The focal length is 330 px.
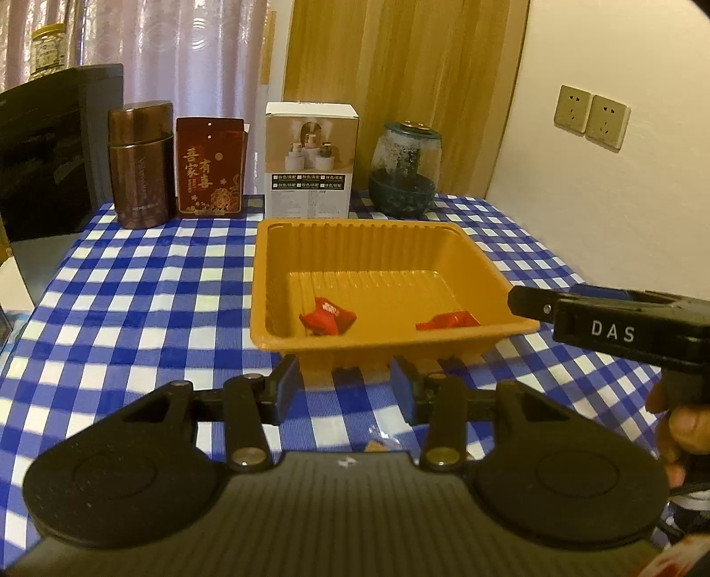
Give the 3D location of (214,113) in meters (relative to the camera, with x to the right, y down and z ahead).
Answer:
(-0.548, -0.694, 1.179)

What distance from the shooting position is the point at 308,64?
48.8 centimetres

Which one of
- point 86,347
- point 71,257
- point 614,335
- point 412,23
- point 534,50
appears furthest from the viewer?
point 534,50

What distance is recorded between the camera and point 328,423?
10.18 inches

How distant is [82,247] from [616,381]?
31.14 inches

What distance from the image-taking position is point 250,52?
1.050 metres

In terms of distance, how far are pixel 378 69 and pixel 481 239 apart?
372 mm

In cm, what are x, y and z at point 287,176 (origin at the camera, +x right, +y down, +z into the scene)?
(-8.7, -15.4, 47.0)

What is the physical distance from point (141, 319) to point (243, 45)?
1.229m

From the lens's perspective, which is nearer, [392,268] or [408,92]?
[392,268]

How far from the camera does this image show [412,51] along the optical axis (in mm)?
514

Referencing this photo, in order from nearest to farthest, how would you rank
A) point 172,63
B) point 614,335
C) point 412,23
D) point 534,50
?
point 614,335 → point 412,23 → point 534,50 → point 172,63

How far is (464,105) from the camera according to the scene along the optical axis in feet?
1.993

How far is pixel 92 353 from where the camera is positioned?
10.17 inches

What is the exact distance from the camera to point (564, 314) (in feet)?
0.437

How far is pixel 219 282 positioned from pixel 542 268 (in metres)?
0.527

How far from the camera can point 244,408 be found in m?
0.081

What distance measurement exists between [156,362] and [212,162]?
1.043 feet

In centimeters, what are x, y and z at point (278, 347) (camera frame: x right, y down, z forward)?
(-4.9, 4.9, 23.6)

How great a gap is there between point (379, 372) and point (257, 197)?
0.433m

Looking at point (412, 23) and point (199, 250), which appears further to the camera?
point (412, 23)

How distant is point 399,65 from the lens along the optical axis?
20.76 inches
